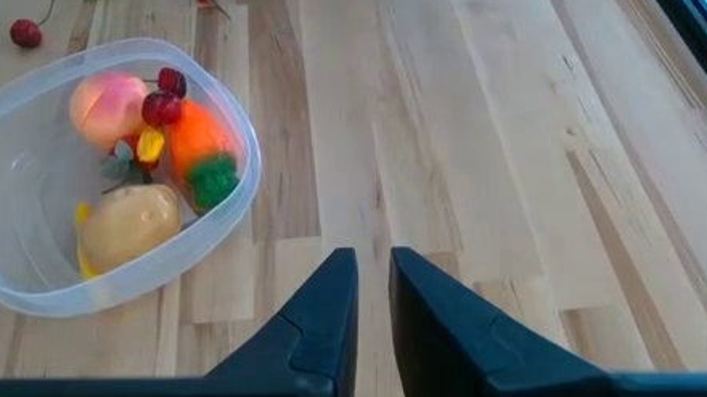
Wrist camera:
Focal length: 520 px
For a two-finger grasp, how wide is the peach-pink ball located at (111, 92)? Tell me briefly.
The real width of the peach-pink ball located at (111, 92) is roughly 4.5 centimetres.
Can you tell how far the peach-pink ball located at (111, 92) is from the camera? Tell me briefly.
The distance between the lens and the peach-pink ball located at (111, 92) is 33.4 centimetres.
